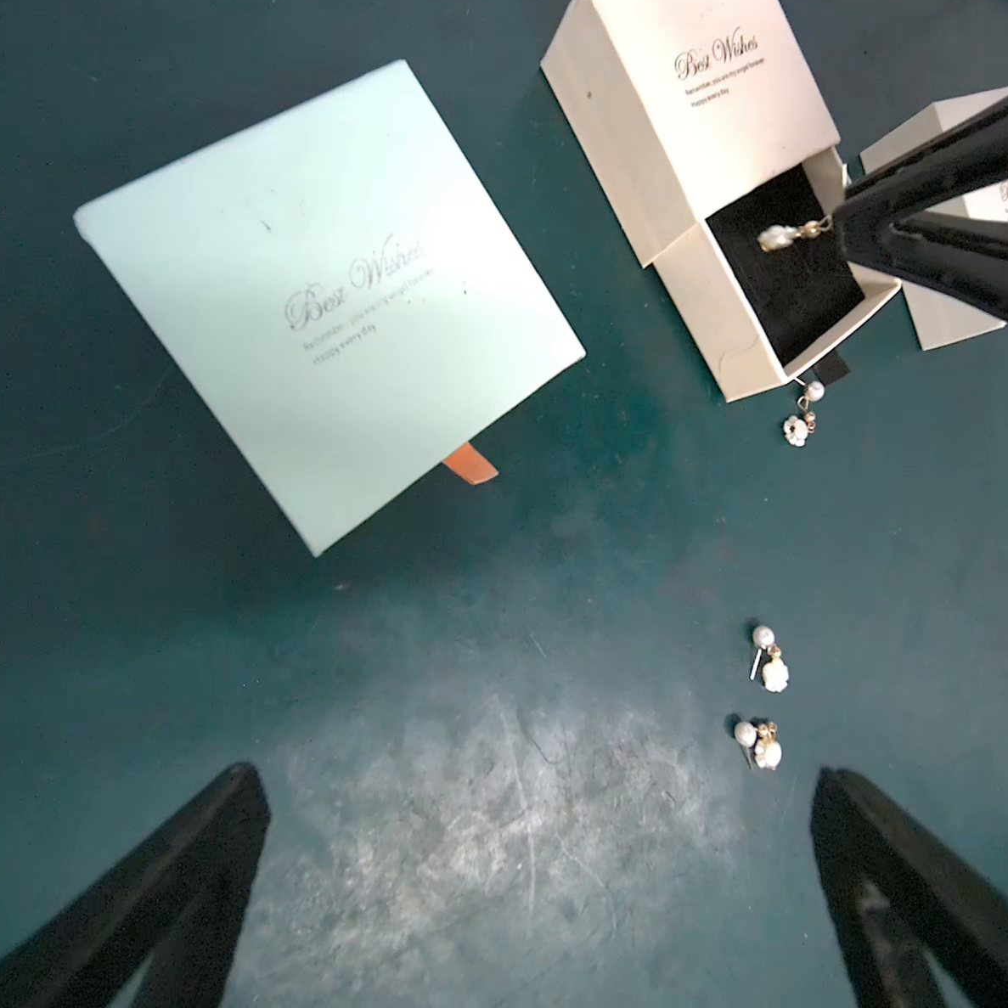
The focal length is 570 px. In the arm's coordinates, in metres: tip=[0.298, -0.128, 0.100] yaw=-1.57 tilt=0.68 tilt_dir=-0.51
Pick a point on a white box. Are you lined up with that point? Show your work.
White box: at (677, 71)
Spot straight below the gripper: (437, 692)
Offset right in the image ≈ 0.067 m
Offset up in the image ≈ 0.186 m
Image right, in the arm's axes = (cos(yaw), sin(yaw)) = (cos(-1.57), sin(-1.57)) = (0.001, -1.000)
Image up, in the arm's axes = (-sin(yaw), cos(yaw)) = (1.000, 0.001)
Move = offset right * image right + offset up * image up = 0.067 * (0.001, -1.000) + 0.186 * (1.000, 0.001) = (0.186, -0.067) m
Goal = tip + move = (0.298, -0.128) + (0.186, -0.067) = (0.484, -0.195) m
Length of the move = sqrt(0.186^2 + (-0.067)^2) = 0.198 m
Lined up (within 0.02 m)? 0.198 >= 0.02, so no
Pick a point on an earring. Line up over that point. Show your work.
Earring: at (801, 425)
Spot straight below the gripper: (437, 692)
Offset right in the image ≈ 0.146 m
Offset up in the image ≈ 0.089 m
Image right, in the arm's axes = (cos(yaw), sin(yaw)) = (cos(-1.57), sin(-1.57)) = (0.001, -1.000)
Image up, in the arm's axes = (-sin(yaw), cos(yaw)) = (1.000, 0.001)
Move = offset right * image right + offset up * image up = 0.146 * (0.001, -1.000) + 0.089 * (1.000, 0.001) = (0.089, -0.146) m
Goal = tip + move = (0.298, -0.128) + (0.089, -0.146) = (0.387, -0.274) m
Length of the move = sqrt(0.089^2 + (-0.146)^2) = 0.171 m
Already lined up (within 0.02 m)? 0.171 >= 0.02, so no
